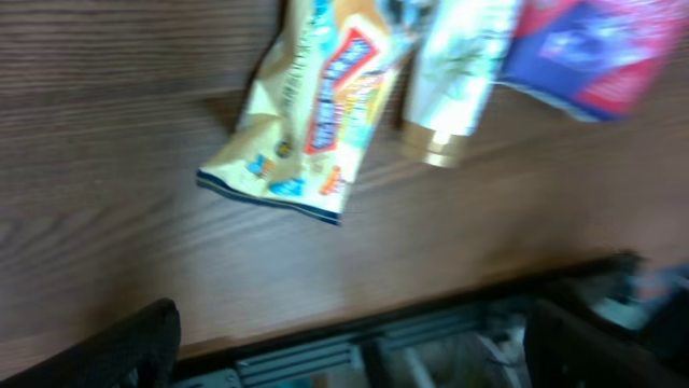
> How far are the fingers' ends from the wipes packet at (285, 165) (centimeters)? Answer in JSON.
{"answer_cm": 16.6}
